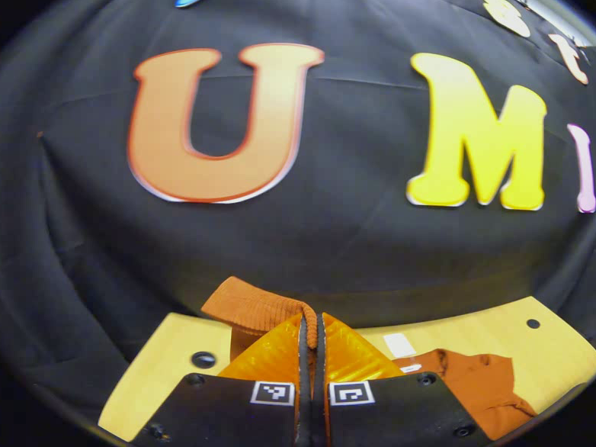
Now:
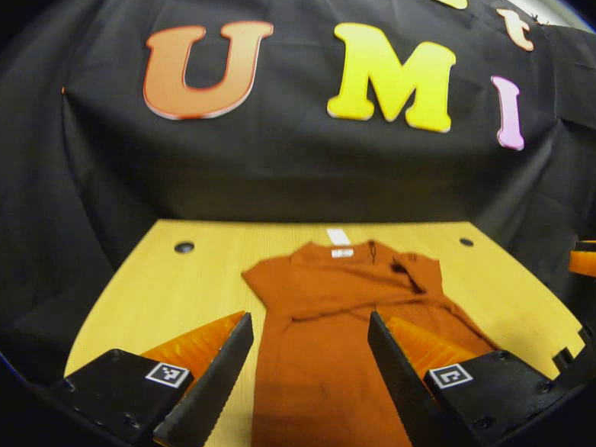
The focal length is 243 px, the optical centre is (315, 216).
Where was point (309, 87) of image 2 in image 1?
[379, 156]
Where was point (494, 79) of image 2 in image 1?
[570, 128]
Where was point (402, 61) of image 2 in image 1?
[498, 115]
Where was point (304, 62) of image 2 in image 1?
[369, 110]
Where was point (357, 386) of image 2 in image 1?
out of view
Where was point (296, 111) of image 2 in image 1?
[363, 198]
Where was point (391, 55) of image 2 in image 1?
[486, 105]
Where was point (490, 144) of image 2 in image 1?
[571, 213]
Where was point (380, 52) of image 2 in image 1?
[474, 101]
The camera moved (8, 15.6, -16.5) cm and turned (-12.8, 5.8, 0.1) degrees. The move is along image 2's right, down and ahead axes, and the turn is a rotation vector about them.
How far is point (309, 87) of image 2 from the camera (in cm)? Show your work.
Match in image 1: (379, 156)
Lens distortion: too large to triangulate
Estimated depth ≈ 48.5 cm
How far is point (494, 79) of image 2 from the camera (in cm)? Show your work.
Match in image 1: (570, 128)
Lens distortion: too large to triangulate
Estimated depth ≈ 48.7 cm
